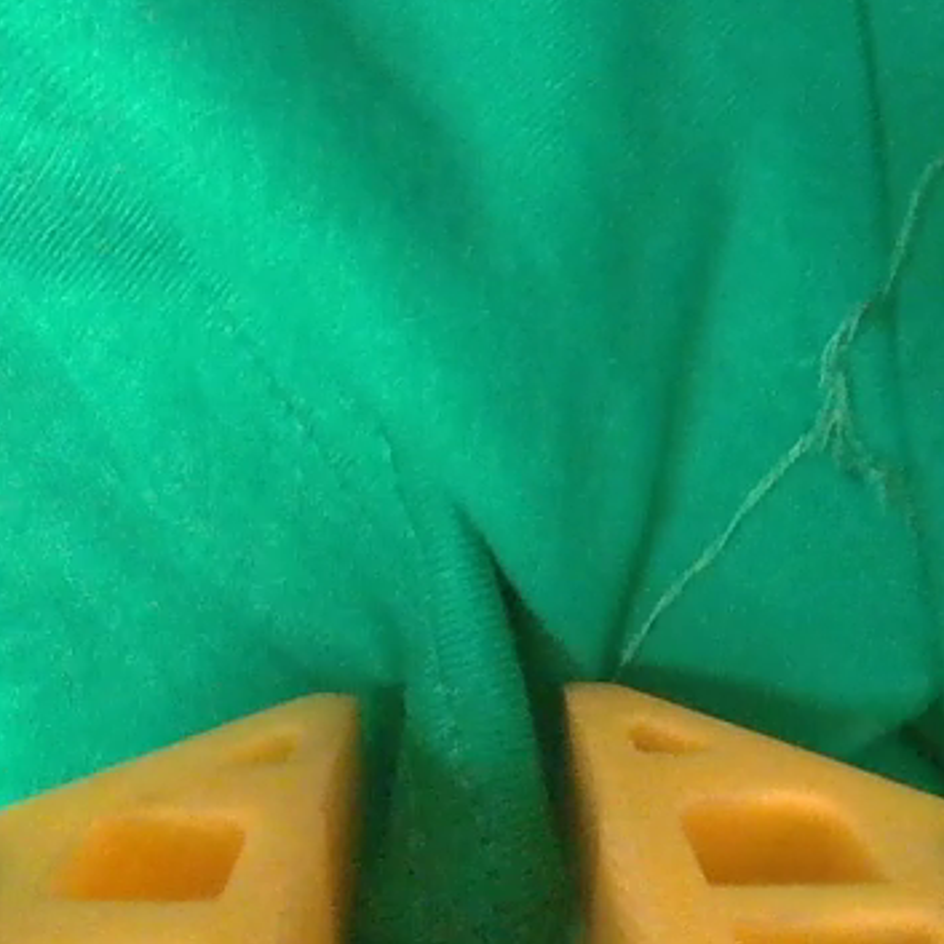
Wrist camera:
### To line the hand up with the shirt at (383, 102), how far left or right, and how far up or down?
Slide 0.3 in to the left and 2.0 in up.

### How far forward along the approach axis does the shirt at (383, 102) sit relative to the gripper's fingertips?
Close to 0.8 in.

